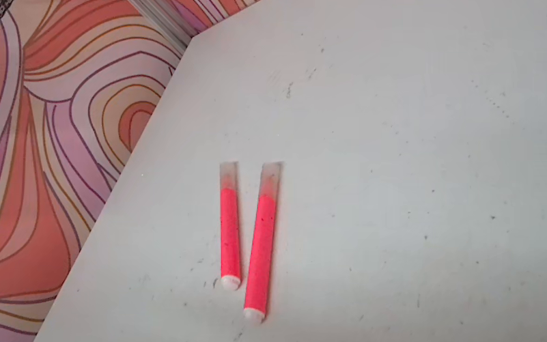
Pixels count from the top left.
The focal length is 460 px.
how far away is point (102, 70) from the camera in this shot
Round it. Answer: 72 centimeters
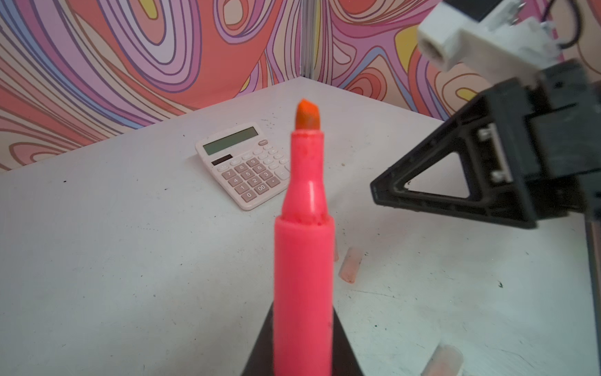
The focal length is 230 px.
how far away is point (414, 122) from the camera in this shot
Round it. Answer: 54 centimeters
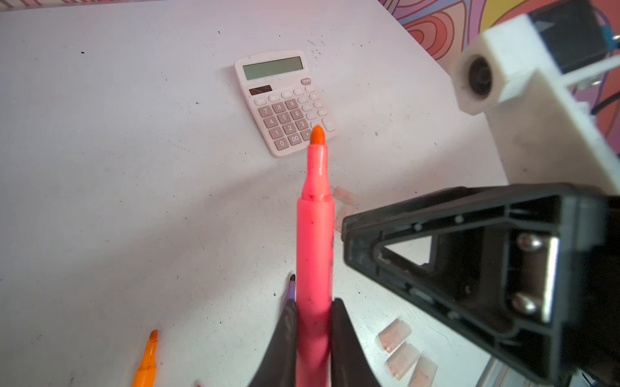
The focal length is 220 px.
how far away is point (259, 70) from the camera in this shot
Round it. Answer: 32 centimeters
